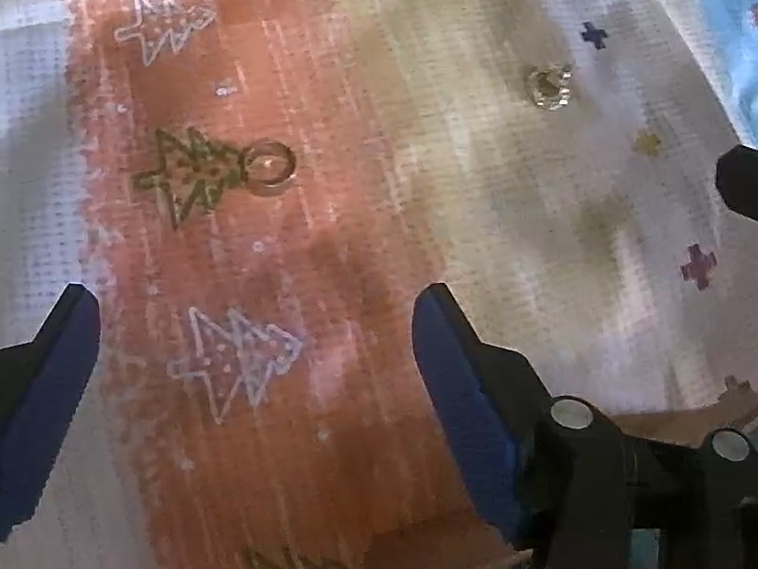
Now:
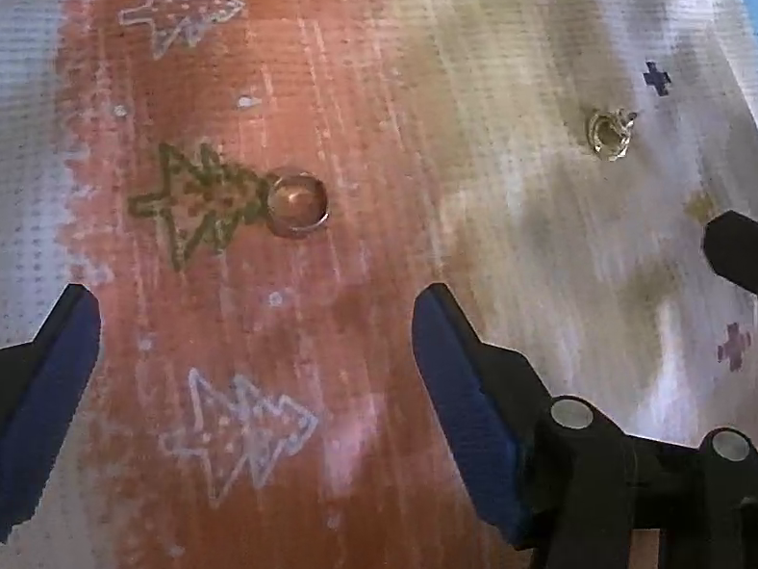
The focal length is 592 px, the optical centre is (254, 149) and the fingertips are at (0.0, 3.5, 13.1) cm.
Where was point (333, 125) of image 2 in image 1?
[297, 104]
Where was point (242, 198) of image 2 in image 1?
[225, 167]
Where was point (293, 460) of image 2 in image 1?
[283, 379]
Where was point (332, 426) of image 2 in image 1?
[315, 348]
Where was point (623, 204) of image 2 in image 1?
[568, 147]
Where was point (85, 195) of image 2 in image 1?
[96, 177]
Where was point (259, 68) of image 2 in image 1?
[232, 64]
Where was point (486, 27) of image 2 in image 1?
[426, 9]
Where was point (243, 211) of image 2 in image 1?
[227, 178]
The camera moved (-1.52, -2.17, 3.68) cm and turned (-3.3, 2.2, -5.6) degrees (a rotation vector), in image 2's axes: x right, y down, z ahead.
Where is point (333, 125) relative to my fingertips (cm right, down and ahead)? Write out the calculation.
In image 1: (297, 104)
Lens distortion: small
With the camera's turn undone = (297, 104) rotated by (3.3, -2.2, 5.6) degrees = (280, 73)
Disparity in x = 280 - 333 = -53 px
Pixels from centre = 280 - 254 = 26 px
Depth = (focal length * move right - pixels from centre * move ahead) / disparity = (592 * (-1.52) - 26 * 3.68) / (-53) = (-899.84 - 95.68) / (-53) = -995.52 / (-53) = 18.8 cm
Right of the camera = (x - centre x) * depth / focal length = (333 - 254) * 18.8 / 592 = 2.5 cm
Down from the camera = (y - centre y) * depth / focal length = (125 - 149) * 18.8 / 592 = -0.8 cm
Offset = (right, down, depth) - fingertips = (2.5, -0.8, 18.8) - (0.0, 3.5, 13.1) = (2.5, -4.3, 5.7) cm
Between the fingers? no
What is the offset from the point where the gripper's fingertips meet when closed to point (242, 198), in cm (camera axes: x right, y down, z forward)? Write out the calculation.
In image 1: (225, 167)
Lens distortion: small
With the camera's turn undone = (225, 167) rotated by (3.3, -2.2, 5.6) degrees = (202, 129)
Disparity in y = 129 - 198 = -69 px
Pixels from centre = 129 - 149 = -20 px
Depth = (focal length * move down - pixels from centre * move ahead) / disparity = (592 * (-2.17) - (-20) * 3.68) / (-69) = (-1284.64 - (-73.6)) / (-69) = -1211.04 / (-69) = 17.6 cm
Right of the camera = (x - centre x) * depth / focal length = (242 - 254) * 17.6 / 592 = -0.4 cm
Down from the camera = (y - centre y) * depth / focal length = (198 - 149) * 17.6 / 592 = 1.5 cm
Offset = (right, down, depth) - fingertips = (-0.4, 1.5, 17.6) - (0.0, 3.5, 13.1) = (-0.4, -2.0, 4.5) cm
Between the fingers? no
